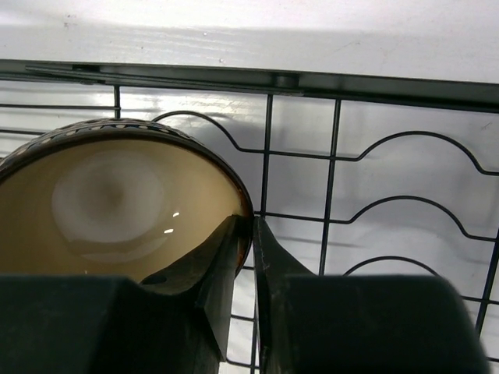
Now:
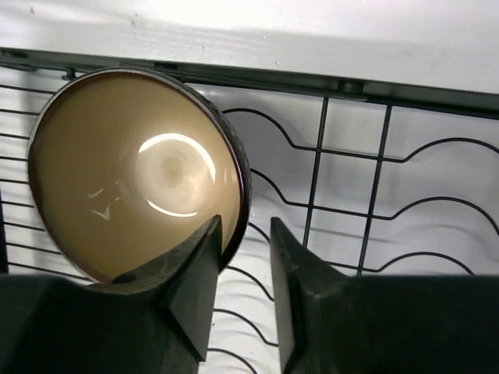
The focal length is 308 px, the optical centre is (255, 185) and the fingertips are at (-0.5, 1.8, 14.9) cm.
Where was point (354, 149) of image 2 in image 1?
[307, 149]
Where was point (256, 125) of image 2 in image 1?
[197, 129]
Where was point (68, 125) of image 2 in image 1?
out of view
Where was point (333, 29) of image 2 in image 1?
[277, 22]
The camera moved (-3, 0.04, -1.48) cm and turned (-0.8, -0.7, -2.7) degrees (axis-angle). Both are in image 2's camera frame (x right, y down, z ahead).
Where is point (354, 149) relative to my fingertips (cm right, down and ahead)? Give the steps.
Match in image 1: (307, 149)
Lens distortion: small
Without the rotation = (307, 149) rotated by (0.8, 0.7, 2.7) degrees = (313, 147)
Parallax in x = 313 - 354 = -41 px
Pixels from centre = 313 - 255 = 58 px
Depth = (focal length · move right - pixels from centre · move ahead) / parallax = (308 · (-3) - 58 · (-1.48)) / (-41) = (-924 - (-85.84)) / (-41) = -838.16 / (-41) = 20.4 cm
Right of the camera = (x - centre x) · depth / focal length = (354 - 255) · 20.4 / 308 = 6.6 cm
Down from the camera = (y - centre y) · depth / focal length = (149 - 185) · 20.4 / 308 = -2.4 cm
Offset = (right, down, depth) - fingertips = (6.6, -2.4, 20.4) - (-0.5, 1.8, 14.9) = (7.1, -4.2, 5.5) cm
Is that point where the fingertips would close? no
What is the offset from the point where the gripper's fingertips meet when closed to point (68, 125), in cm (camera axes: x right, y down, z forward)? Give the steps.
Match in image 1: out of view, so can't triangulate
Estimated depth ≈ 14.6 cm
Right of the camera = (x - centre x) · depth / focal length = (68 - 255) · 14.6 / 308 = -8.9 cm
Down from the camera = (y - centre y) · depth / focal length = (125 - 185) · 14.6 / 308 = -2.8 cm
Offset = (right, down, depth) - fingertips = (-8.9, -2.8, 14.6) - (-0.5, 1.8, 14.9) = (-8.4, -4.6, -0.3) cm
Is that point where the fingertips would close? no
